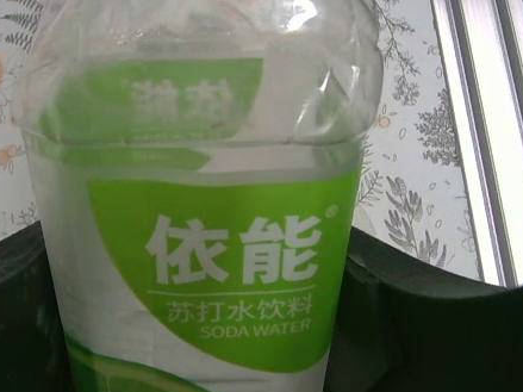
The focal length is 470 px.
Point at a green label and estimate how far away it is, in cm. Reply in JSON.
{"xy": [236, 265], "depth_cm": 6.9}
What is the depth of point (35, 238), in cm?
9.3
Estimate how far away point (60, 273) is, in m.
0.079
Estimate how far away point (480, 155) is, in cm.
30.9
